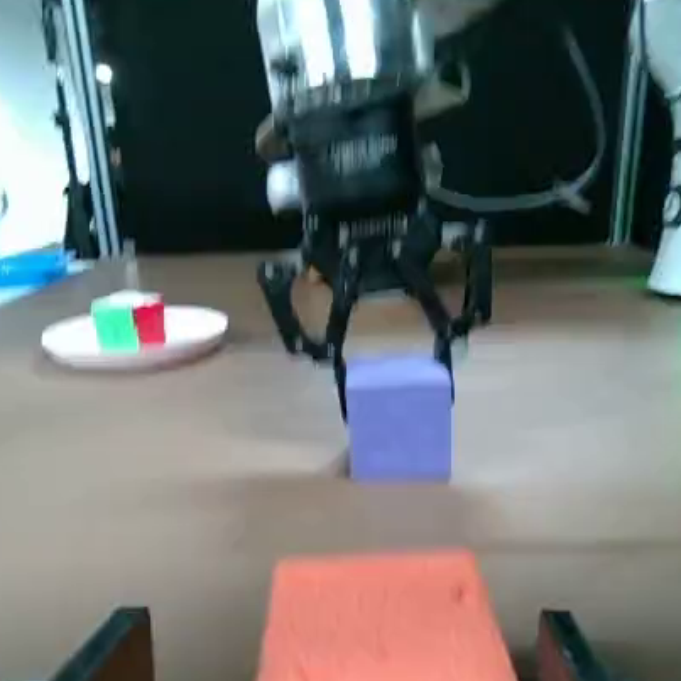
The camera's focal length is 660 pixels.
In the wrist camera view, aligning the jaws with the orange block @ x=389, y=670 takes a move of 0.4 inches to the right and 0.5 inches down.
